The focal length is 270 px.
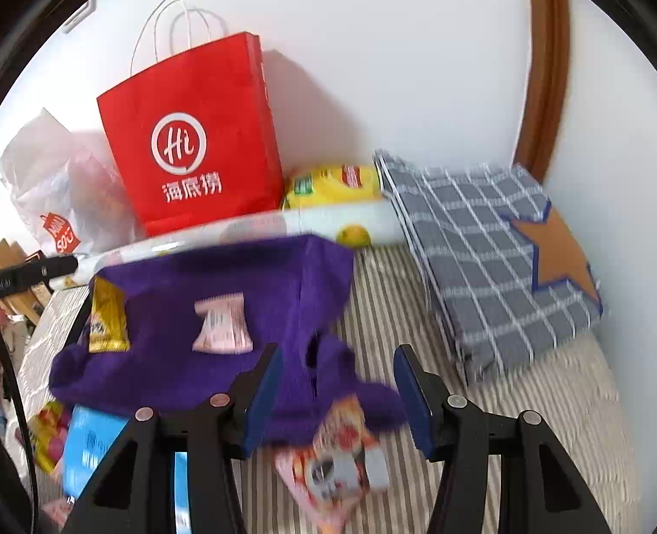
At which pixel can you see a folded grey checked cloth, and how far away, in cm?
(475,231), 28.0 cm

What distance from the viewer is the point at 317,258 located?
274 mm

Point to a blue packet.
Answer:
(88,450)

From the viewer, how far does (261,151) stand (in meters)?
0.29

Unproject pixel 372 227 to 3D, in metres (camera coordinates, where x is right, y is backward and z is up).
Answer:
(0.052, -0.308, 0.046)

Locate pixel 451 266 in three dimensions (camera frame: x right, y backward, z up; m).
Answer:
(0.113, -0.225, 0.002)

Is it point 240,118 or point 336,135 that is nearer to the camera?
point 240,118

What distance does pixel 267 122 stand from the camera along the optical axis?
0.30m

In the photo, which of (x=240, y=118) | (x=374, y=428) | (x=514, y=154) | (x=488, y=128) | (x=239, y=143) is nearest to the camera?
(x=374, y=428)

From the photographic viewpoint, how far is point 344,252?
0.28m

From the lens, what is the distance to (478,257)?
0.25m

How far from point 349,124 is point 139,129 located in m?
0.31

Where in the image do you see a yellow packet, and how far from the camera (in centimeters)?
[333,184], 36.4 centimeters

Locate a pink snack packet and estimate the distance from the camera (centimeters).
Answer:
(224, 324), 22.5 centimeters

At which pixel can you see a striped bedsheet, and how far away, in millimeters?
[419, 317], 247 millimeters

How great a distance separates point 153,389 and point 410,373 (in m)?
0.24

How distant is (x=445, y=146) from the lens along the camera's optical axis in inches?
15.79

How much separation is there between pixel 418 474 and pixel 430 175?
356 mm

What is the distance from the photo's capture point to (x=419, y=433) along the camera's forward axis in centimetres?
6.3

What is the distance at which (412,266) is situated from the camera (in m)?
0.30

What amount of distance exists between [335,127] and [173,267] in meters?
0.31

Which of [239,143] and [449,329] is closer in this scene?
[449,329]
